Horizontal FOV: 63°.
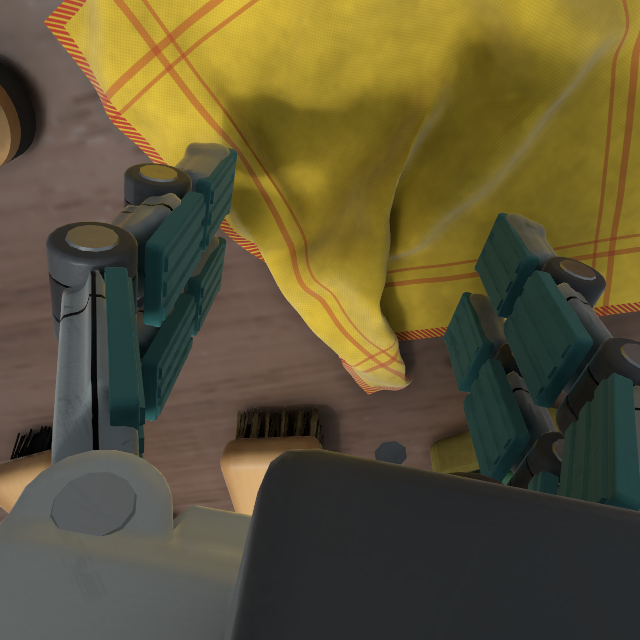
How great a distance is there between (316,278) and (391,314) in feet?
0.142

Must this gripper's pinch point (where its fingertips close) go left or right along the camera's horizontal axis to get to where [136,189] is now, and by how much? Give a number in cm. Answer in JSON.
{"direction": "left", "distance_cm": 4.9}

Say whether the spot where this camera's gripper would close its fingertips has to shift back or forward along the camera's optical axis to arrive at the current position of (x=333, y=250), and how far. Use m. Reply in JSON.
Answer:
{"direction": "forward", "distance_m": 0.034}

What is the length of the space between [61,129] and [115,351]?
14.5cm

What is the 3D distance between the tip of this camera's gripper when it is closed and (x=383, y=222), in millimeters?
31

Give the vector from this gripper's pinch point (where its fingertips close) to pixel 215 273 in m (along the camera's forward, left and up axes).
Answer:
(0.009, 0.040, 0.002)

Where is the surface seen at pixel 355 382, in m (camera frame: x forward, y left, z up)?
(0.240, -0.016, -0.029)

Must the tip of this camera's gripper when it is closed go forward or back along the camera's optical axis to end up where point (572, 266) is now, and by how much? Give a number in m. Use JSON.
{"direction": "back", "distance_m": 0.022}

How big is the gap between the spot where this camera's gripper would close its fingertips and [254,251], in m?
0.065

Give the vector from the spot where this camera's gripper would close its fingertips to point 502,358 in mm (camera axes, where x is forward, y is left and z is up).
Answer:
(-8, -41, -22)

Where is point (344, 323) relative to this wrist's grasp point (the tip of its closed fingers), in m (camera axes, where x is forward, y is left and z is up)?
(0.049, -0.001, -0.013)

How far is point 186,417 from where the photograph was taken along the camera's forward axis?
10.21 inches

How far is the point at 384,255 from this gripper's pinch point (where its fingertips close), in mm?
31

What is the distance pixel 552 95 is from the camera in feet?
0.506

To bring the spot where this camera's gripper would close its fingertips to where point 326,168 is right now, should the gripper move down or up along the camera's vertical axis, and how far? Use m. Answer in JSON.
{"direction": "up", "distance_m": 0.041}

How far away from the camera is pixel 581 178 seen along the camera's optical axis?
180mm

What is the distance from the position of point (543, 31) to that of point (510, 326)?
8.4 cm

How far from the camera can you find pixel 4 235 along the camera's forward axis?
0.207 meters

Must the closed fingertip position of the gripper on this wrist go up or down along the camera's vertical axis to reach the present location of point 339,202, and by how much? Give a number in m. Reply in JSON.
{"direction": "up", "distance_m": 0.030}

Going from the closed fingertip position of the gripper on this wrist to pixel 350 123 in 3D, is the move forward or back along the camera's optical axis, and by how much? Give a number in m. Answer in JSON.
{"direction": "forward", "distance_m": 0.025}
